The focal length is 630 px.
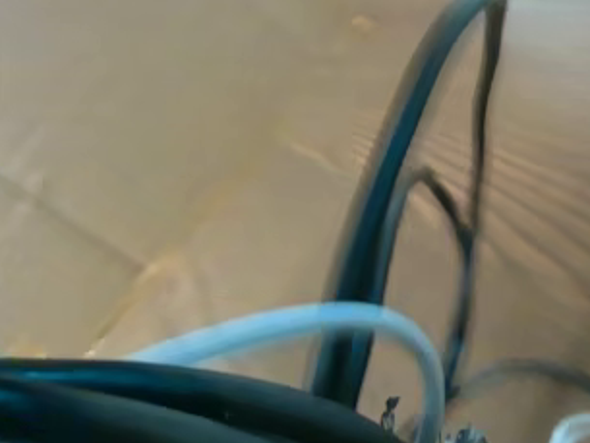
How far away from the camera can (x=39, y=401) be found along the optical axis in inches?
2.73

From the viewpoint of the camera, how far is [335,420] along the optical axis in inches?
3.01

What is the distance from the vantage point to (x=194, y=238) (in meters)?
0.86

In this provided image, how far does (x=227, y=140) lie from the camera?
0.90m

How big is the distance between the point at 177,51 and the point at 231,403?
82.8 centimetres

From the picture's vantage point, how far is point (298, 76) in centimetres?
90.1

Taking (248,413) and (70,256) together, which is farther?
(70,256)

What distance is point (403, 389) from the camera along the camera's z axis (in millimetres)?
353

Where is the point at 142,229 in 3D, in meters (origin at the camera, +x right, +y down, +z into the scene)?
(-0.202, 0.012, 0.905)

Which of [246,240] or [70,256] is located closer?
[246,240]

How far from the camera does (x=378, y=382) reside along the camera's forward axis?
1.236ft

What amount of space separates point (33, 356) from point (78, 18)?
1.465 feet

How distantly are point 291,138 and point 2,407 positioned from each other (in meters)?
0.75

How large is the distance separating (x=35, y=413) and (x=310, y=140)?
695 mm

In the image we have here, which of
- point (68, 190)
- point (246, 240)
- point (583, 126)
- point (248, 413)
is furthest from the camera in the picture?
point (68, 190)

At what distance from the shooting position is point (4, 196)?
854mm

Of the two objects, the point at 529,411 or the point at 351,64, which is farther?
the point at 351,64

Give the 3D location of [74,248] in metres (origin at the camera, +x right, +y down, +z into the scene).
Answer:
(-0.284, 0.038, 0.890)

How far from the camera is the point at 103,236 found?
2.936 ft

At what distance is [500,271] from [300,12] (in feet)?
2.04

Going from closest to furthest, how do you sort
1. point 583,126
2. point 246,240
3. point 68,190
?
point 583,126
point 246,240
point 68,190

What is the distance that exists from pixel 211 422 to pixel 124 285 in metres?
0.88

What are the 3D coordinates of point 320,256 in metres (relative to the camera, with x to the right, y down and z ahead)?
(0.023, 0.030, 0.544)
